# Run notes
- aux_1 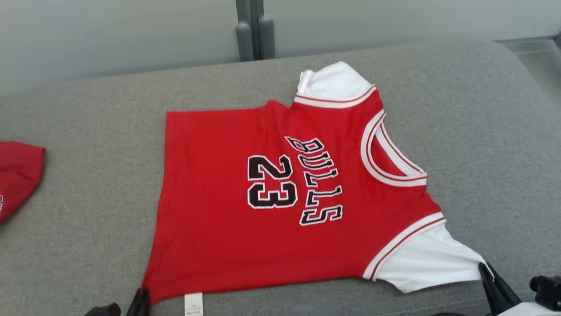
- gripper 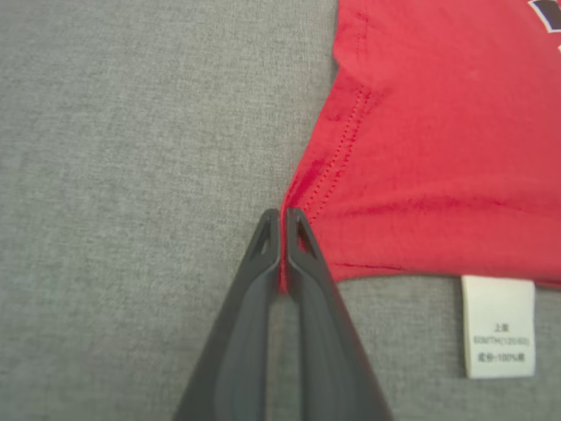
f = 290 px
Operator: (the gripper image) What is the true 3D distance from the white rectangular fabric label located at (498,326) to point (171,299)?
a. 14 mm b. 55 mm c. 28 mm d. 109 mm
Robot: d
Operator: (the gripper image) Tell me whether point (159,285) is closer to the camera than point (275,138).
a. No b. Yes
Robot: b
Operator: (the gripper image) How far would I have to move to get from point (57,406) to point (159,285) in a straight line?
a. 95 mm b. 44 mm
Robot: b
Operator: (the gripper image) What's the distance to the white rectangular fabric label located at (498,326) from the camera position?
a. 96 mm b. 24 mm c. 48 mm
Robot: a
